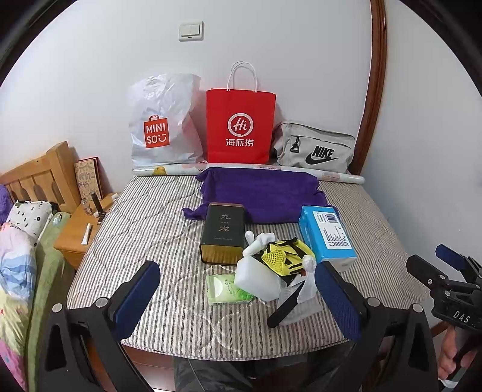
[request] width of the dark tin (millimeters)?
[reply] 77 millimetres
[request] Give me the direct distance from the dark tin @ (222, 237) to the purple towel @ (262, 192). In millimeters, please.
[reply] 261 millimetres
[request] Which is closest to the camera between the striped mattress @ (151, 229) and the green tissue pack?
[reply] the green tissue pack
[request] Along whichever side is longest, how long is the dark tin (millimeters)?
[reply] 130 millimetres
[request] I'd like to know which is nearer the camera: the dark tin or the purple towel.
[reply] the dark tin
